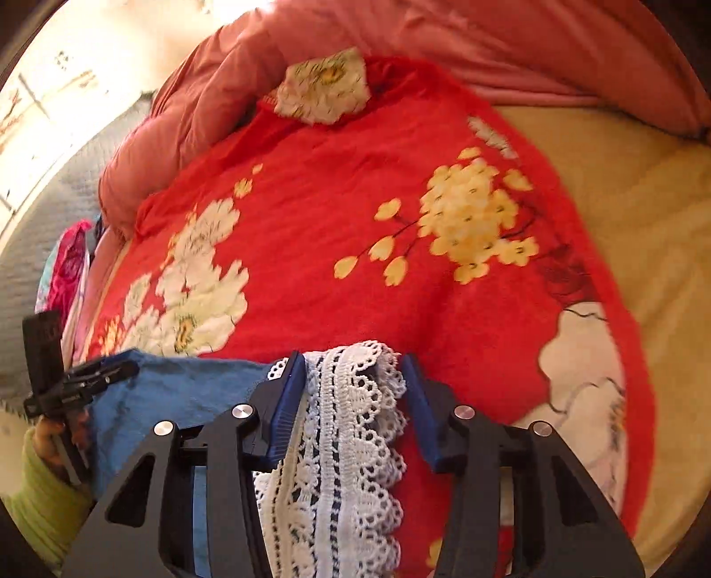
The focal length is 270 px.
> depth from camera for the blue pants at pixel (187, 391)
6.3 inches
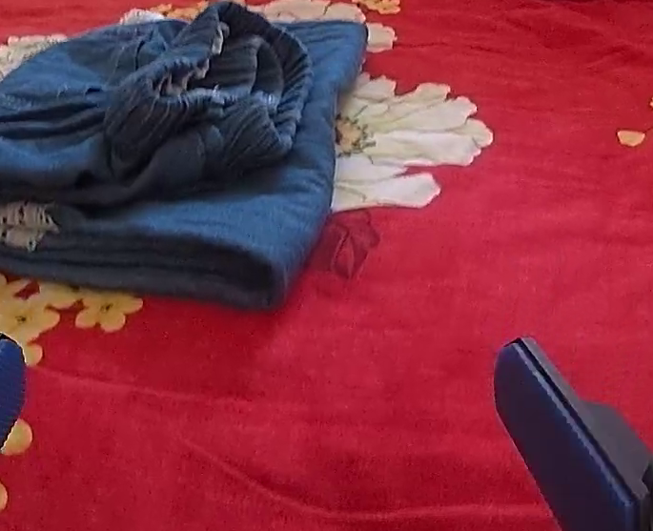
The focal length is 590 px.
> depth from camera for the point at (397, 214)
9.4 inches
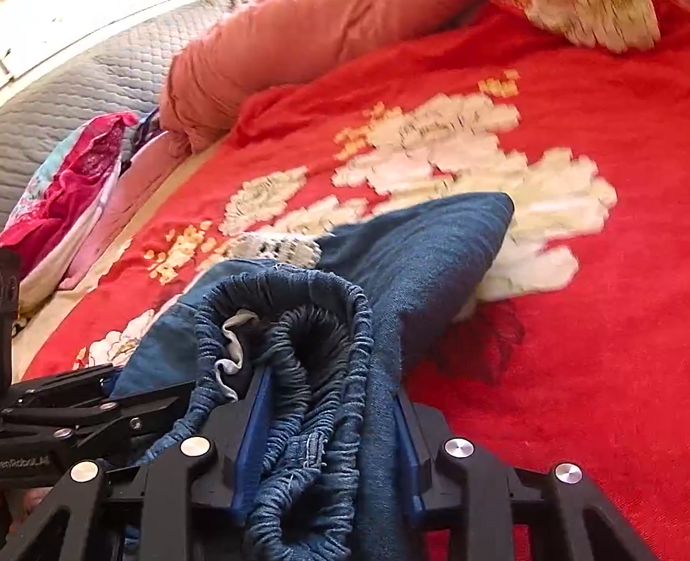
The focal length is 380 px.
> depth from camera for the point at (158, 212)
21.2 inches
